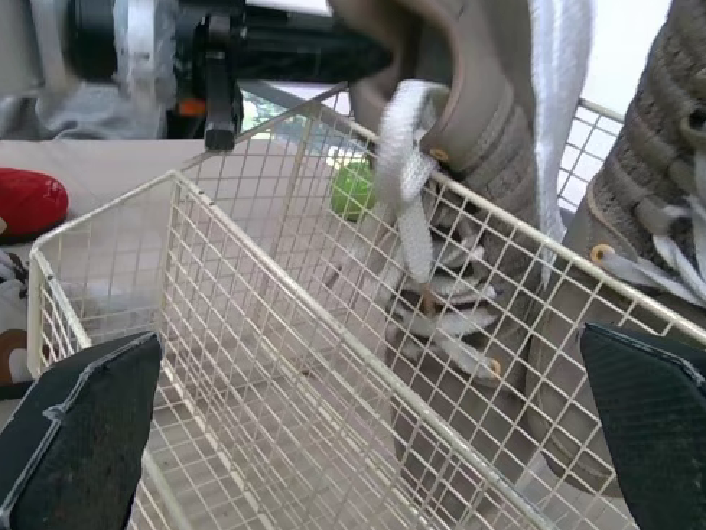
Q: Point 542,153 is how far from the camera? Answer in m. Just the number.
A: 0.228
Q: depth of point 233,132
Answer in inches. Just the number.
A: 8.5
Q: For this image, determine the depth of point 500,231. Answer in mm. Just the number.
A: 224
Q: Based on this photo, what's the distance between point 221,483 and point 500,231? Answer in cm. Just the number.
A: 19.0
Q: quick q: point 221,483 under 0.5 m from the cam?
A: yes
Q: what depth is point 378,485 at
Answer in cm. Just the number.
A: 31.2
